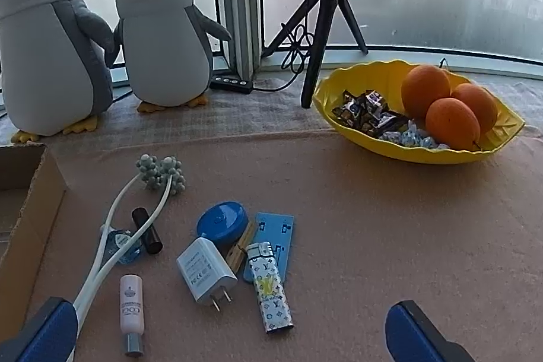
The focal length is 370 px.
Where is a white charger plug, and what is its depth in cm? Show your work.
Location: (205, 269)
Endpoints: (187, 247), (220, 296)
Size in pixels = sqrt((220 - 187)^2 + (296 - 247)^2) = 59 px
True size ≈ 5.1 cm
Distance = focal length * true size / size in pixels = 370 * 5.1 / 59 = 32.0 cm
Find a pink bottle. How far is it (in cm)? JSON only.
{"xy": [130, 305], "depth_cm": 28.7}
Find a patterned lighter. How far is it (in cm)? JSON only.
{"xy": [271, 286], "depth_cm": 29.6}
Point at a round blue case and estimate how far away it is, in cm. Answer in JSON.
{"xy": [222, 220], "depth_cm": 34.2}
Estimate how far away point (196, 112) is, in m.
0.51
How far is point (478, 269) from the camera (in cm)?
29.6
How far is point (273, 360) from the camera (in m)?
0.27
